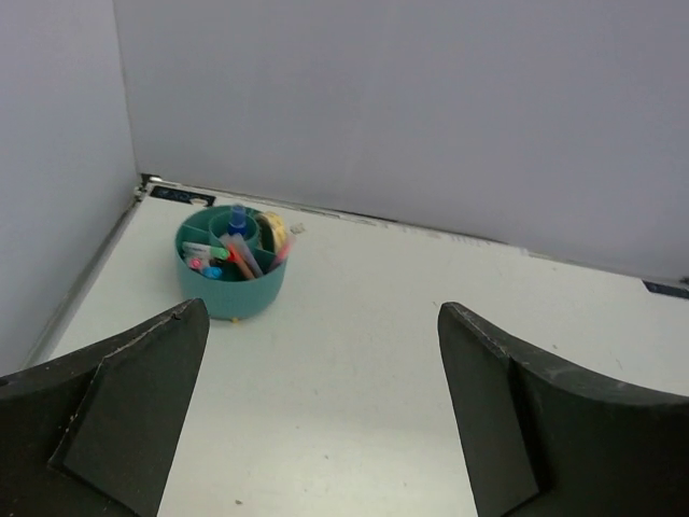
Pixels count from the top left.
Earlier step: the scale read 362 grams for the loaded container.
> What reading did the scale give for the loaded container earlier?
362 grams
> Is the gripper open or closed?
The gripper is open, with a wide gap between its two fingers.
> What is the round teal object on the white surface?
It is a divided container holding assorted small items.
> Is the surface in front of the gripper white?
Yes, the surface is white.
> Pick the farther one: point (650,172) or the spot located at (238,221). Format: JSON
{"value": "point (650,172)"}
